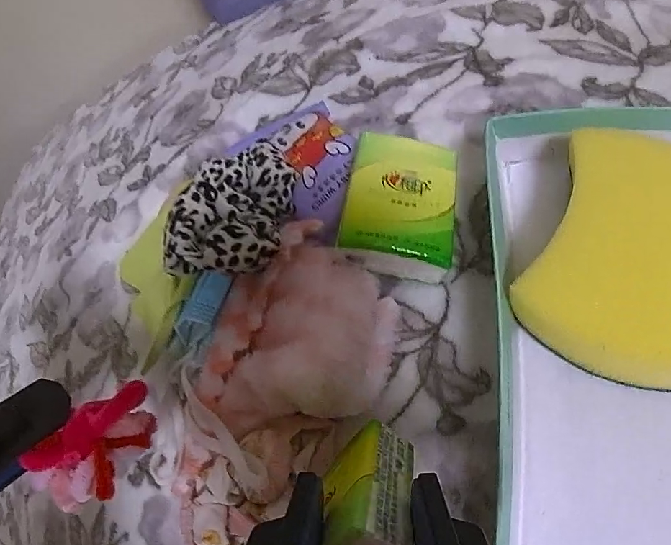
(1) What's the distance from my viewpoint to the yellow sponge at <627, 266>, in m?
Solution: 0.127
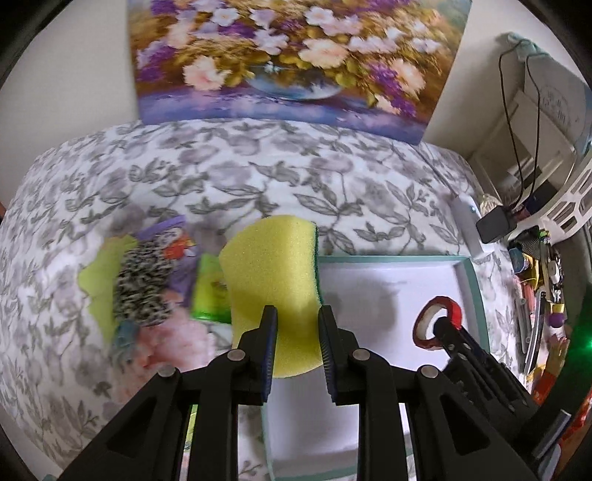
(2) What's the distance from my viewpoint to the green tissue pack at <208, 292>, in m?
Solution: 0.196
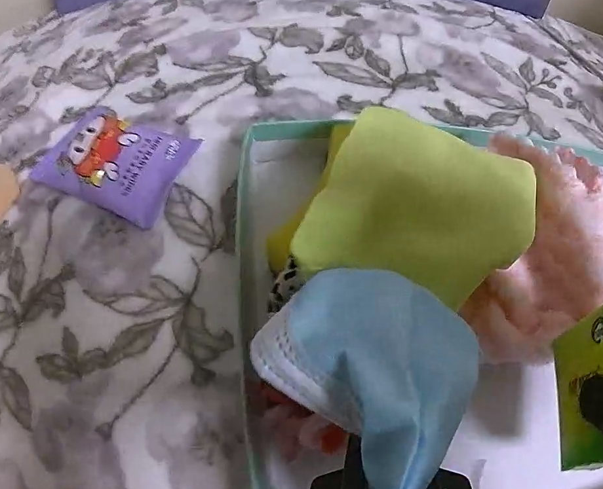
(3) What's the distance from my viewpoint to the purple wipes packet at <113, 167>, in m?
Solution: 0.215
